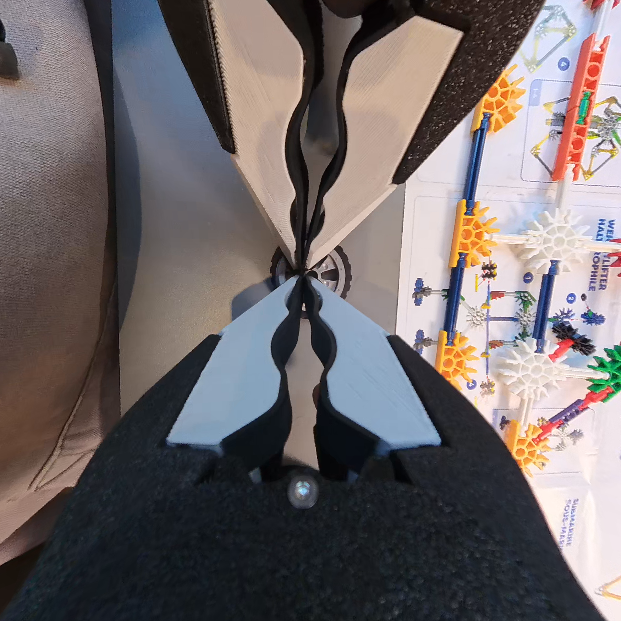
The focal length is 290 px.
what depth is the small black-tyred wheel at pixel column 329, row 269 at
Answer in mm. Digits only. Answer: 161
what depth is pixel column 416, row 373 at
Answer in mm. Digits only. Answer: 82
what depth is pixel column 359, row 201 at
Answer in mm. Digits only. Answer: 106
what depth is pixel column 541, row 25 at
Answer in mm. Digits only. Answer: 156
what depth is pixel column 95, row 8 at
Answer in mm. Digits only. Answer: 132
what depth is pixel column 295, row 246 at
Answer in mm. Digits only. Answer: 129
